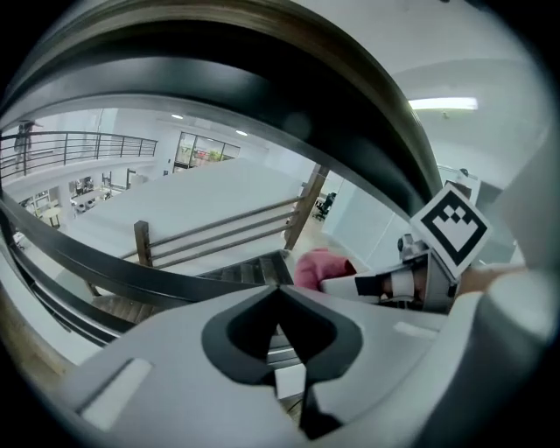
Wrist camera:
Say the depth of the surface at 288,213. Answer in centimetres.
161
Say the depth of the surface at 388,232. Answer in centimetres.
204
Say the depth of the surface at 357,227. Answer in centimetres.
270
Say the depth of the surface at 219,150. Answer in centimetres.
587
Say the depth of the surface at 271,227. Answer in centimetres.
166
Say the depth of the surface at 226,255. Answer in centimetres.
164
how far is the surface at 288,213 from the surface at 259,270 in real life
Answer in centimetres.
80
